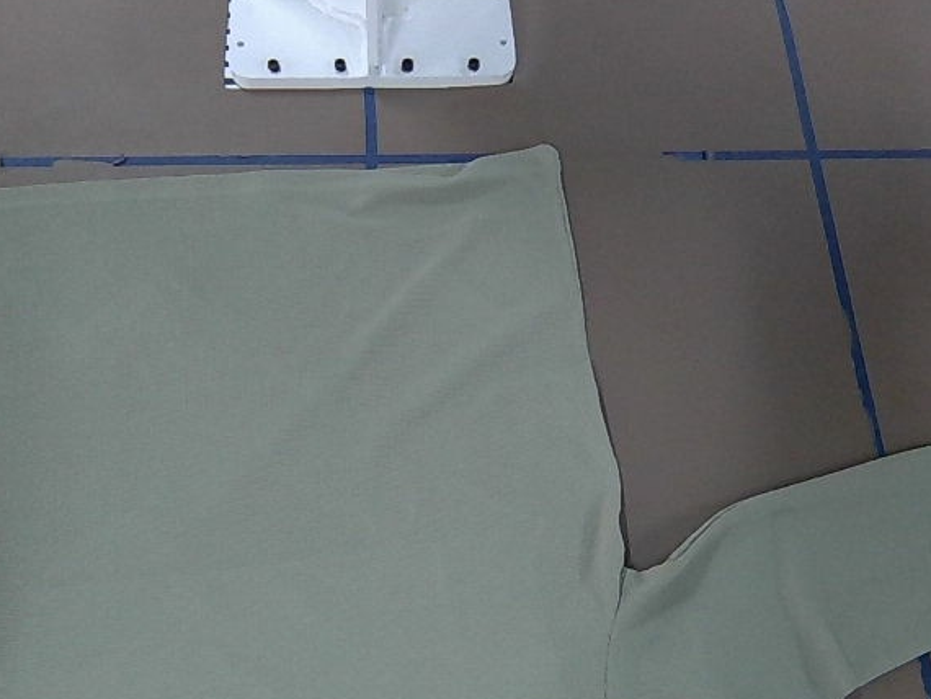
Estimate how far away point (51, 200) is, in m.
0.960
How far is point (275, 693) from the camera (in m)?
0.796
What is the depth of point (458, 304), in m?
0.934
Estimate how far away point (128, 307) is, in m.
0.921
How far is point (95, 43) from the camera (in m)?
1.037
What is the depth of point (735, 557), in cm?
85.4
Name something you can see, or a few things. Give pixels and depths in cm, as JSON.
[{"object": "olive green long-sleeve shirt", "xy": [299, 627], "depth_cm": 81.4}]
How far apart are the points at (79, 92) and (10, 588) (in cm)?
46.7
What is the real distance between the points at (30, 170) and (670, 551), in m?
0.629
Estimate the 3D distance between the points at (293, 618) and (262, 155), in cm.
42.6
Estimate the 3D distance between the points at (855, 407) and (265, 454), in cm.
47.6
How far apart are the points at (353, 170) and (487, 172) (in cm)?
11.7
